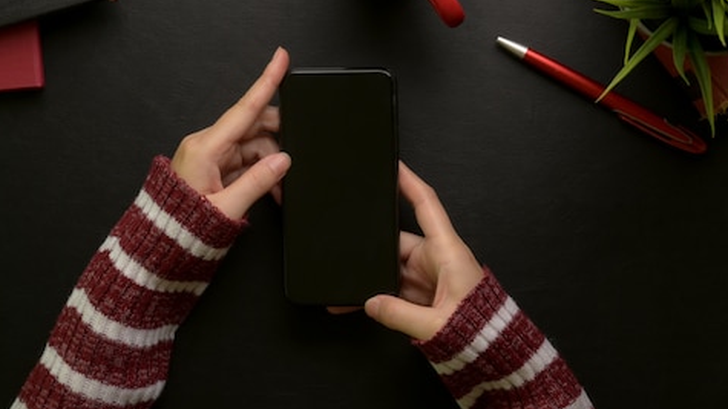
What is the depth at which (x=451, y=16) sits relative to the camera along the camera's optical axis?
56 cm

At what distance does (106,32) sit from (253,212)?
205mm

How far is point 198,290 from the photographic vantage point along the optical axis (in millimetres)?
657

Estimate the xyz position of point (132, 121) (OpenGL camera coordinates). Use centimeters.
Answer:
(-21, 7, -66)

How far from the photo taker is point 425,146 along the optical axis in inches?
25.8

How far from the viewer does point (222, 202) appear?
1.97 ft

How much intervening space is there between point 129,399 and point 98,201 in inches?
7.0

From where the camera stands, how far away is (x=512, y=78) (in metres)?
0.65

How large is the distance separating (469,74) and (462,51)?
0.07ft

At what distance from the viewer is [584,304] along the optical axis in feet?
2.21

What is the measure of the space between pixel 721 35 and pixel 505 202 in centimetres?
25

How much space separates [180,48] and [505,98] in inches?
11.5

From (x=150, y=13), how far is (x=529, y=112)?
0.35 m

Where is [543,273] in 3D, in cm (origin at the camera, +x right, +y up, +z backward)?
(16, -6, -67)

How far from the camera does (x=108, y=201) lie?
672 mm

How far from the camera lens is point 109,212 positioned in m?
0.67

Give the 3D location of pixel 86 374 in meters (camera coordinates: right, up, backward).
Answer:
(-0.24, -0.14, -0.63)

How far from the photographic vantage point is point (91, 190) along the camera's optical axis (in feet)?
2.21
